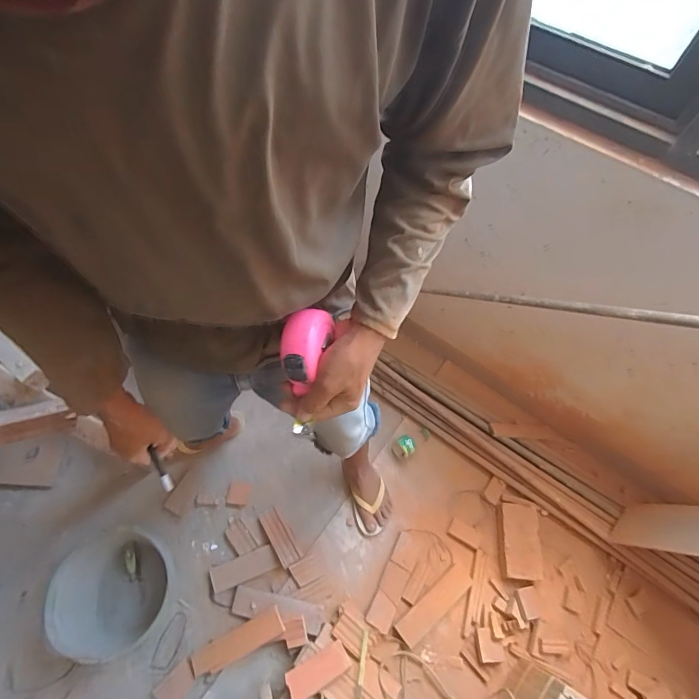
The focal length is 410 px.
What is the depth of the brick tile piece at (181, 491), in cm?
117.9
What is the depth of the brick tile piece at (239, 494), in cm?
119.2
